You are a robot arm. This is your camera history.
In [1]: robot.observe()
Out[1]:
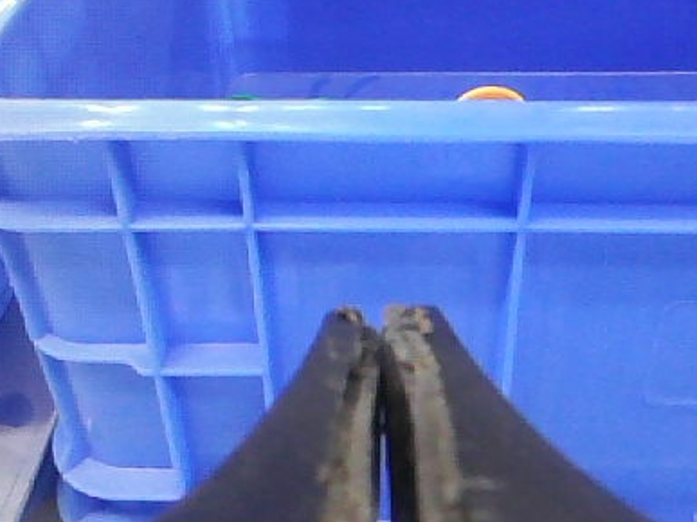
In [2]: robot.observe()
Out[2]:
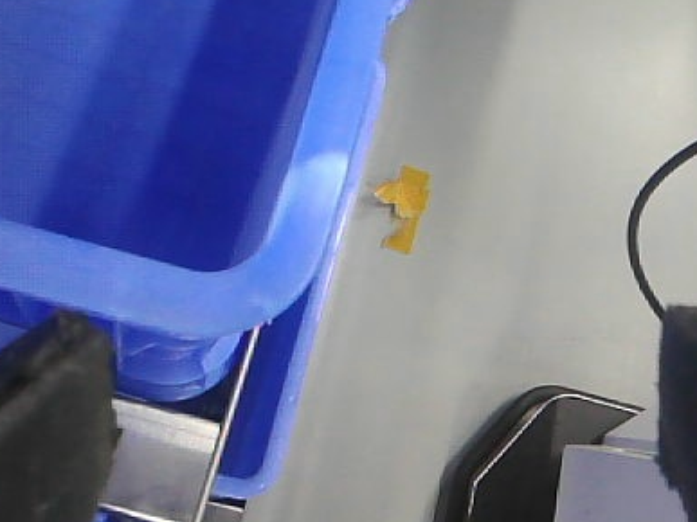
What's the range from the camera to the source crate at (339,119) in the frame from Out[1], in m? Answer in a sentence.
The depth of the source crate at (339,119) in the frame from Out[1] is 0.191m.
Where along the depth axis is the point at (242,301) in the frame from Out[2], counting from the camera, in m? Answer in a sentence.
The depth of the point at (242,301) in the frame from Out[2] is 0.202m.
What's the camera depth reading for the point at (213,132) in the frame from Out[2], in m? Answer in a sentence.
Along the camera's viewing axis, the point at (213,132) in the frame from Out[2] is 0.392m out.
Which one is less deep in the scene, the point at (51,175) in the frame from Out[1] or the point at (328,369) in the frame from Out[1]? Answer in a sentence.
When the point at (51,175) in the frame from Out[1] and the point at (328,369) in the frame from Out[1] are compared by distance to the camera, the closer is the point at (328,369) in the frame from Out[1].
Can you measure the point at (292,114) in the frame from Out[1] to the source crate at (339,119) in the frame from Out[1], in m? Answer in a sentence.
The vector from the point at (292,114) in the frame from Out[1] to the source crate at (339,119) in the frame from Out[1] has a length of 0.010m.
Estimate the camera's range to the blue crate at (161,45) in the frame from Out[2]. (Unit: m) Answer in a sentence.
In camera coordinates, the blue crate at (161,45) in the frame from Out[2] has a depth of 0.399m.
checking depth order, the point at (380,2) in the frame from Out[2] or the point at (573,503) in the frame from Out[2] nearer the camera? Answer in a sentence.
Comparing the point at (380,2) in the frame from Out[2] with the point at (573,503) in the frame from Out[2], the nearer to the camera is the point at (380,2) in the frame from Out[2].
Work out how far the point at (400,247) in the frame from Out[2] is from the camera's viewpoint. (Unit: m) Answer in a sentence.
The point at (400,247) in the frame from Out[2] sits 1.209m from the camera.
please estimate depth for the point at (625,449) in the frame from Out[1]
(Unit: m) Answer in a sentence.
The z-distance from the camera to the point at (625,449) in the frame from Out[1] is 0.262m.
